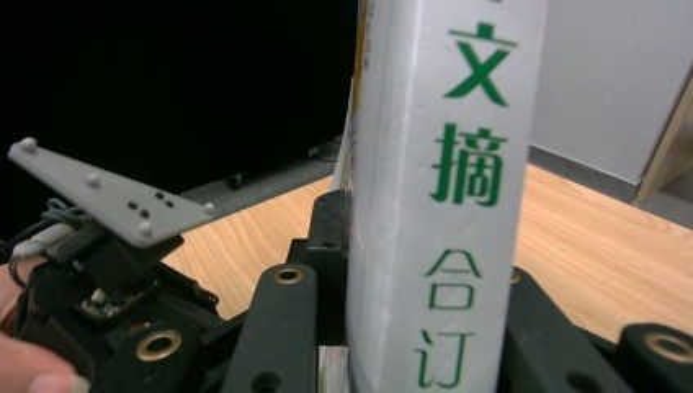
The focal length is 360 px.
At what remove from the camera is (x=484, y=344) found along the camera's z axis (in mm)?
50

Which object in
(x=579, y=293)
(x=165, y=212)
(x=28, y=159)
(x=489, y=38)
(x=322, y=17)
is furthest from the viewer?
(x=322, y=17)

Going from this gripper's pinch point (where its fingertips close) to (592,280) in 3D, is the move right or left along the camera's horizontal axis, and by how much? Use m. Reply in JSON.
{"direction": "right", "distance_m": 0.197}

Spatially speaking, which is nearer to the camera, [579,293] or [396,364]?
[396,364]

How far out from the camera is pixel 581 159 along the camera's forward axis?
1.36 metres

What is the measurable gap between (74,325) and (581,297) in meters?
0.34

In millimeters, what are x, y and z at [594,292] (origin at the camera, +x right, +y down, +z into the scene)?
(201, 77, 285)

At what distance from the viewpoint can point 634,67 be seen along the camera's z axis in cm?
113.2

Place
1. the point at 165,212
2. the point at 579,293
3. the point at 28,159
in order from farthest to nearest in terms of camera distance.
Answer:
the point at 579,293 > the point at 165,212 > the point at 28,159

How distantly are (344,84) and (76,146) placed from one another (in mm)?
963

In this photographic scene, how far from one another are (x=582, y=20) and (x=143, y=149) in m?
1.55

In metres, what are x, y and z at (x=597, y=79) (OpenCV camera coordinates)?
(0.876, -0.406, 1.225)

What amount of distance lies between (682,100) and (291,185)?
137.3 centimetres

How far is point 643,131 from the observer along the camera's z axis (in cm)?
116.7

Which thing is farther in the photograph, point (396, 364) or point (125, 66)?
point (125, 66)

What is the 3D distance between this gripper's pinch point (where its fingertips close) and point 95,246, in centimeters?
14.1

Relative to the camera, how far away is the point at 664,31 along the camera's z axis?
3.449ft

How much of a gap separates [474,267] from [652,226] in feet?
1.34

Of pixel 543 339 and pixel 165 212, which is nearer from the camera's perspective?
pixel 543 339

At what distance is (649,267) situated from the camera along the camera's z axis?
30.2cm

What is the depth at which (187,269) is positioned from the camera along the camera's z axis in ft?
1.11

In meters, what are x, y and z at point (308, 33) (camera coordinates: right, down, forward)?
(-0.136, -0.590, 1.285)

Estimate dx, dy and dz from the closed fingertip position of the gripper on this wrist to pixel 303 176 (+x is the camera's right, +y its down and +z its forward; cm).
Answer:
(-20.4, -10.0, 152.6)

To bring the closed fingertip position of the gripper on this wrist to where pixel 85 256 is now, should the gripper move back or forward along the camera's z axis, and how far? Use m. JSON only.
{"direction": "forward", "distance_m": 0.057}

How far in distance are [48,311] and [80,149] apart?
116.0 cm

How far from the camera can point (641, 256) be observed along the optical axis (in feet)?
1.02

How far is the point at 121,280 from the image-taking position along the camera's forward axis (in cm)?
17.9
